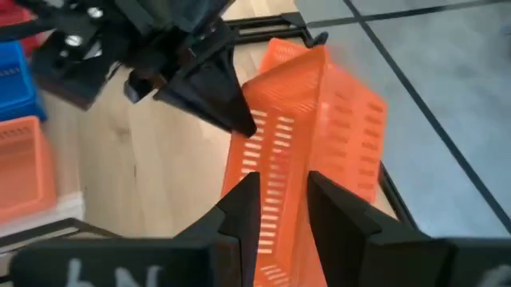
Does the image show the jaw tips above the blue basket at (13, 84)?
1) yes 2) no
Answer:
2
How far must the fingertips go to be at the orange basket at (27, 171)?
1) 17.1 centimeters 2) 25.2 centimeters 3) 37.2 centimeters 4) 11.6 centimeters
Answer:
3
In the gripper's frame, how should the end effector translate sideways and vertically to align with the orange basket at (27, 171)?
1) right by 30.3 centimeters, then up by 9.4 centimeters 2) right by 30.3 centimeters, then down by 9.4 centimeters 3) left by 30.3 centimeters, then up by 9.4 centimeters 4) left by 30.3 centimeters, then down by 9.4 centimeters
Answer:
4
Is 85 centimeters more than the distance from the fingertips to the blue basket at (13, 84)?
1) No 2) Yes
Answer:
2
